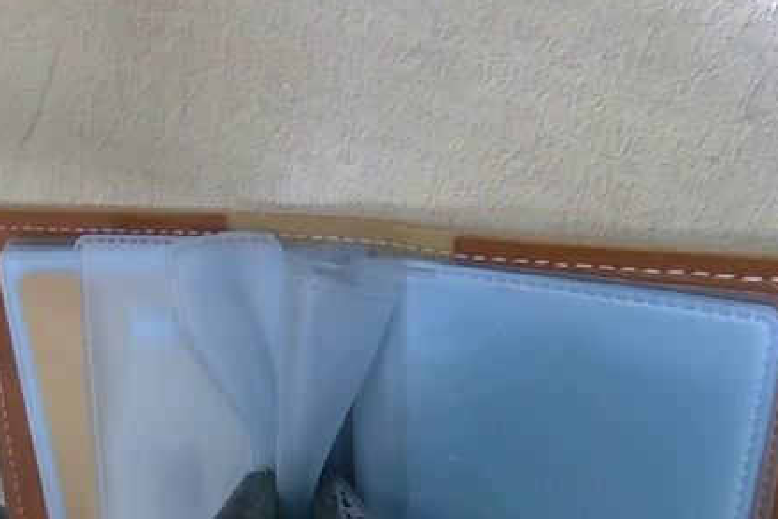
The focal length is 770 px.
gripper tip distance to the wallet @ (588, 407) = 0.057 m.
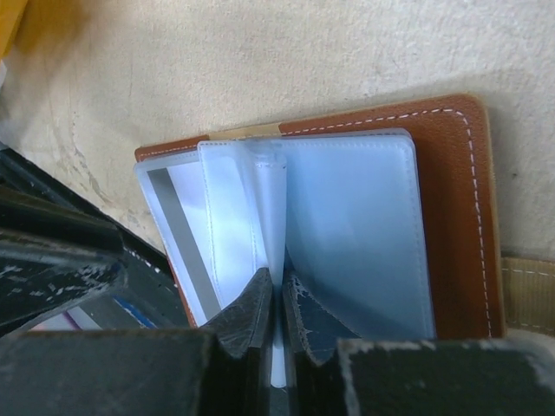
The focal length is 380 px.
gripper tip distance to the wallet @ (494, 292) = 0.079 m.
